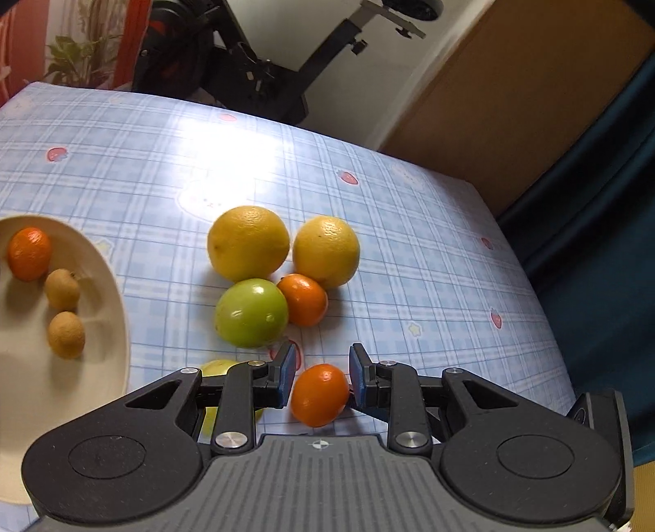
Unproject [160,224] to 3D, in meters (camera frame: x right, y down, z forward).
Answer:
(-0.136, -0.048, 0.224)

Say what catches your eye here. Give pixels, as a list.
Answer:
- small tangerine [29, 254]

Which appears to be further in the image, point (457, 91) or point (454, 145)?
point (454, 145)

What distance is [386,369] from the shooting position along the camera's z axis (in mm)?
109

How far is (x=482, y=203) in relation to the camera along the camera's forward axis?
0.577 m

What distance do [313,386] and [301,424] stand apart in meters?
0.033

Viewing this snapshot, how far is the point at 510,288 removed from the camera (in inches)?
17.11

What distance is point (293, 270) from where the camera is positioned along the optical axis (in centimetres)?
25.9

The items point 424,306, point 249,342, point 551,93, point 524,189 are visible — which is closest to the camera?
point 249,342

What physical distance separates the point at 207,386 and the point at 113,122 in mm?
341

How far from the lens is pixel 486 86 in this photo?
1.457 ft

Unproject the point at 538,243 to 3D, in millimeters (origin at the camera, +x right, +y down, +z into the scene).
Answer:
(489, -90, 579)

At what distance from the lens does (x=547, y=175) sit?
52.5cm

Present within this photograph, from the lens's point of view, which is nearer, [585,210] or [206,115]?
[206,115]

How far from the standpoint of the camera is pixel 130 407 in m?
0.067

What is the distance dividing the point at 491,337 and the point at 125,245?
0.404m

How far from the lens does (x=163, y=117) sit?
0.294 meters

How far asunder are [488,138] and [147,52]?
44.92 inches
